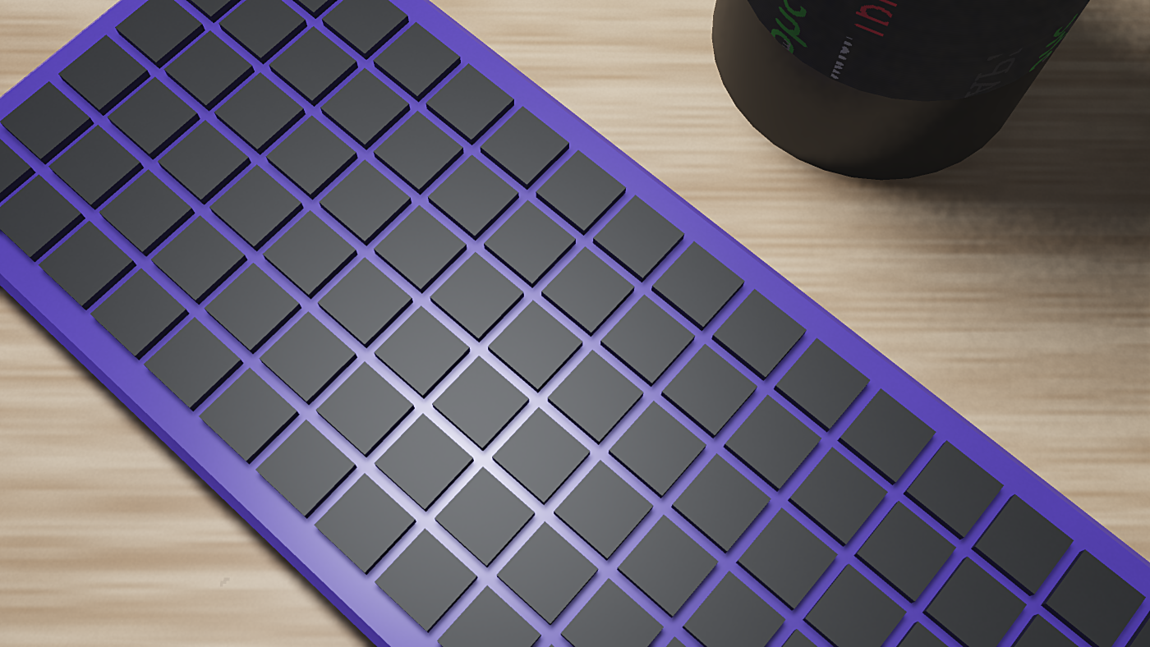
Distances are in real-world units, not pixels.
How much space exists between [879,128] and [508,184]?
93mm

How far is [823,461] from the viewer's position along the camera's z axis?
0.28 m

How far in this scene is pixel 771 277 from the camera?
29.5 cm

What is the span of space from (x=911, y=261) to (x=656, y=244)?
70 mm

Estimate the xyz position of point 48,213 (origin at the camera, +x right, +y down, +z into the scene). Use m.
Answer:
(-0.129, -0.027, 0.295)

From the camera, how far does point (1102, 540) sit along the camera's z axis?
0.27 metres

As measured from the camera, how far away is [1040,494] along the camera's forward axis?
27.7cm

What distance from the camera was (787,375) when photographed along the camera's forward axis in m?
0.28

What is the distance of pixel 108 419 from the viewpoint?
0.964 feet

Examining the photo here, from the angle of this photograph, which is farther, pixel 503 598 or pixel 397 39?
pixel 397 39

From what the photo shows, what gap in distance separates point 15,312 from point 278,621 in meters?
0.11

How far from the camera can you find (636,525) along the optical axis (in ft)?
0.89

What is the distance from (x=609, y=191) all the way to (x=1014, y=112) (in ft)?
0.39

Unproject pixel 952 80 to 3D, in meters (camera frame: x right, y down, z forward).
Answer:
(0.087, -0.056, 0.276)

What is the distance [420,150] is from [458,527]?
0.10m

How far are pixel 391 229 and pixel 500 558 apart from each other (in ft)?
0.28

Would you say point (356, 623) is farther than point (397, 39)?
No

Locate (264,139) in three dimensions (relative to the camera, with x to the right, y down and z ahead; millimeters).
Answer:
(-79, -47, 303)

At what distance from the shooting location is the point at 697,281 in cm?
29.1

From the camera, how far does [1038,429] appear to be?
0.976ft
